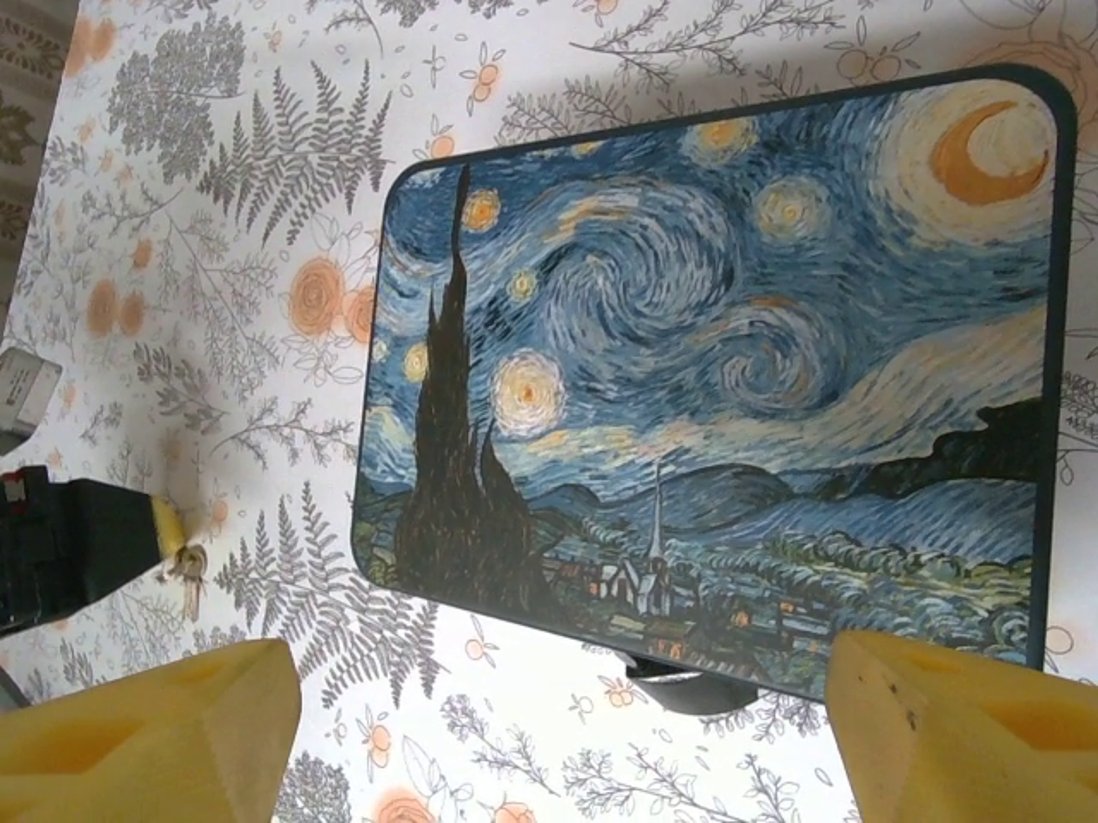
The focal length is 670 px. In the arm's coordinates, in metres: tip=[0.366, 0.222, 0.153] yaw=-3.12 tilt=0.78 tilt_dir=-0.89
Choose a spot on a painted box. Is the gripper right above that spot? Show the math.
Painted box: at (719, 360)
Going straight down, the gripper lands at: (707, 608)
Error right in the image ≈ 0.006 m
Error up in the image ≈ 0.055 m
Image right, in the arm's axes = (cos(yaw), sin(yaw)) = (cos(-3.12), sin(-3.12)) = (-1.000, -0.022)
Image up, in the arm's axes = (-sin(yaw), cos(yaw)) = (0.022, -1.000)
Move = error right × image right + error up × image up = 0.006 × (-1.000, -0.022) + 0.055 × (0.022, -1.000) = (-0.005, -0.055) m
Goal = tip + move = (0.366, 0.222) + (-0.005, -0.055) = (0.361, 0.167) m
Length of the move = √((-0.005)² + (-0.055)²) = 0.055 m
Lined up (within 0.02 m)? 0.055 ≥ 0.02, so no
